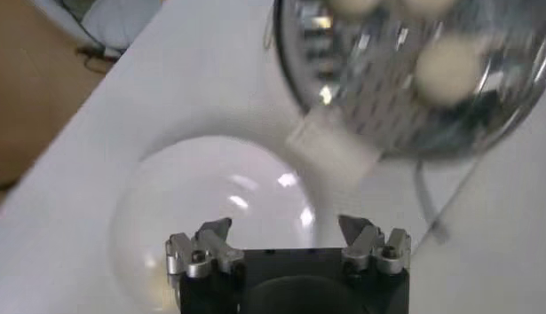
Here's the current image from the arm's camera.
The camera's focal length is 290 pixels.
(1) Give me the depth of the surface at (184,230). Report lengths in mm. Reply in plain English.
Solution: The distance from the camera to the surface at (184,230) is 453 millimetres.
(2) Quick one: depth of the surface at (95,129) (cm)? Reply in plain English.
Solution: The distance from the camera to the surface at (95,129) is 42.5 centimetres.
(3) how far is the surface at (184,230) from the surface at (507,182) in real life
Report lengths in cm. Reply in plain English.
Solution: The surface at (507,182) and the surface at (184,230) sit about 61.1 centimetres from each other.
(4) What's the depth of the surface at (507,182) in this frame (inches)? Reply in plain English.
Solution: From where the picture was taken, the surface at (507,182) is about 22.1 inches away.
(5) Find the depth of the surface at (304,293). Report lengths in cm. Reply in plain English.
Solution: From the lens, the surface at (304,293) is about 12.9 centimetres away.
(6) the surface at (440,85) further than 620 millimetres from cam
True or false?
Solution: False
